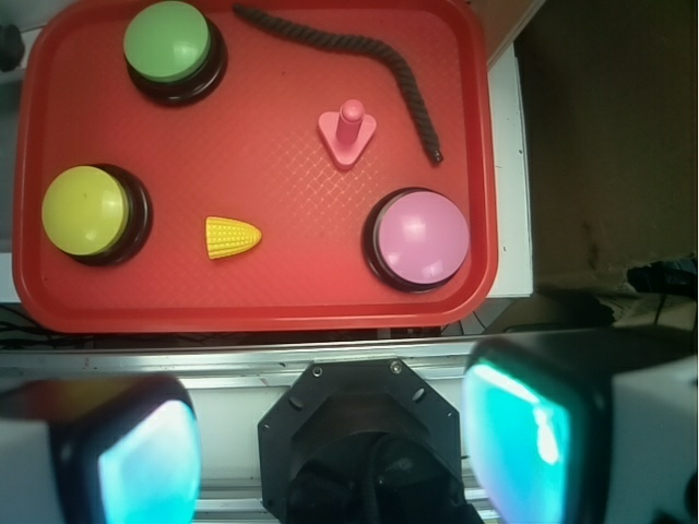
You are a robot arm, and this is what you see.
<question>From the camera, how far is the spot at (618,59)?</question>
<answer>25.8 cm.</answer>
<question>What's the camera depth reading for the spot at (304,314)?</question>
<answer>29.3 cm.</answer>
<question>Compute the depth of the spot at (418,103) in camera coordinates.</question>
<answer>30.6 cm.</answer>
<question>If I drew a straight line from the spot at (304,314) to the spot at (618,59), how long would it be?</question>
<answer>32.5 cm.</answer>
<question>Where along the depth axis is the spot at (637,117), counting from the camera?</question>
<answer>25.5 cm.</answer>
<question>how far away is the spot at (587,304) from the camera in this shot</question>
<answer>31.6 cm.</answer>
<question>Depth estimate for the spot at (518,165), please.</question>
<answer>31.6 cm.</answer>
